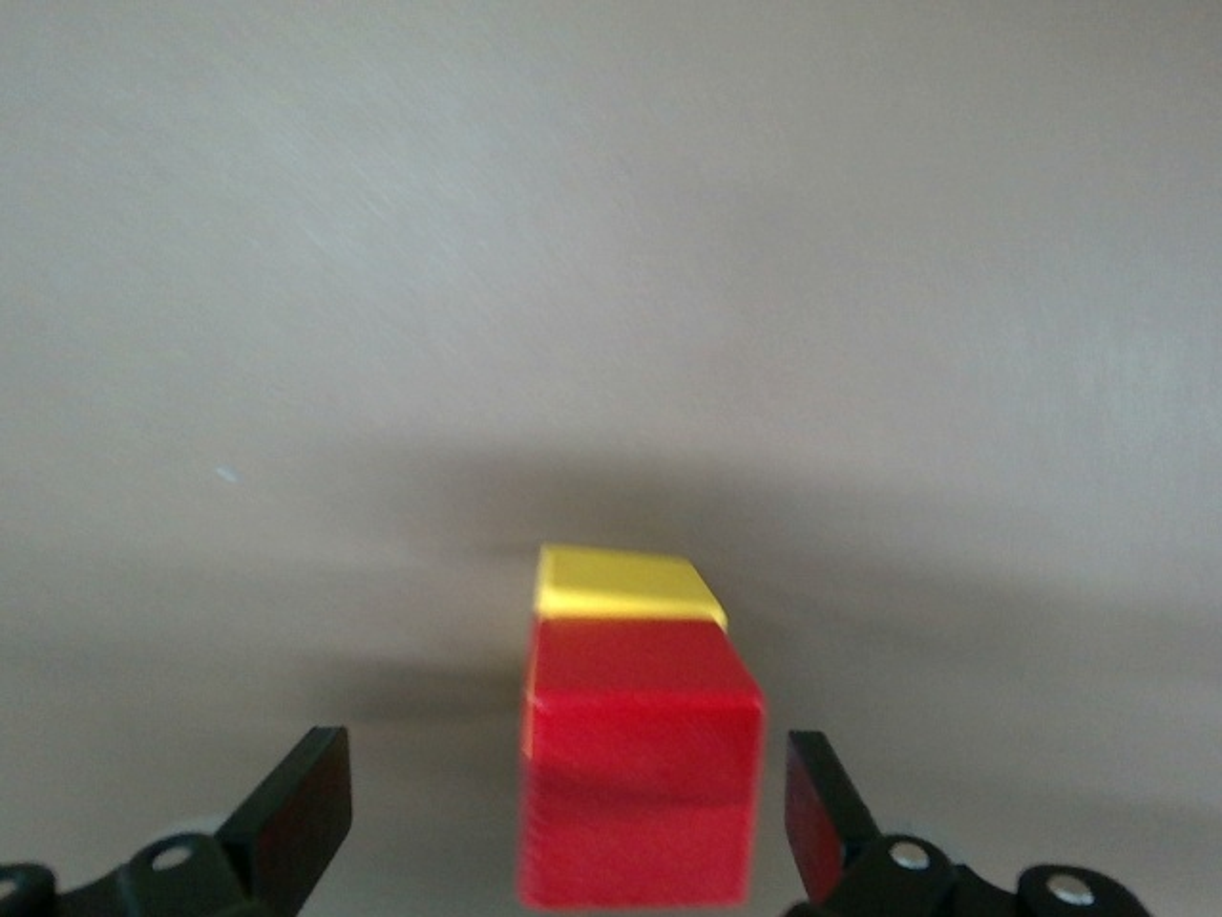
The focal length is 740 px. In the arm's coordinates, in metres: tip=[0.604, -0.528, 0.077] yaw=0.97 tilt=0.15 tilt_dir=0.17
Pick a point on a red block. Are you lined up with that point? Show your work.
Red block: at (642, 730)
Going straight down, the gripper lands at: (570, 746)
Error right in the image ≈ 0.014 m
Error up in the image ≈ 0.011 m
Image right, in the arm's axes = (cos(yaw), sin(yaw)) = (cos(0.97), sin(0.97)) = (0.565, 0.825)
Image up, in the arm's axes = (-sin(yaw), cos(yaw)) = (-0.825, 0.565)
Move = error right × image right + error up × image up = 0.014 × (0.565, 0.825) + 0.011 × (-0.825, 0.565) = (-0.001, 0.018) m
New position = tip + move = (0.604, -0.528) + (-0.001, 0.018) = (0.603, -0.510) m
Length of the move = √((-0.001)² + 0.018²) = 0.018 m
Lined up (within 0.02 m)? 0.018 < 0.02, so yes
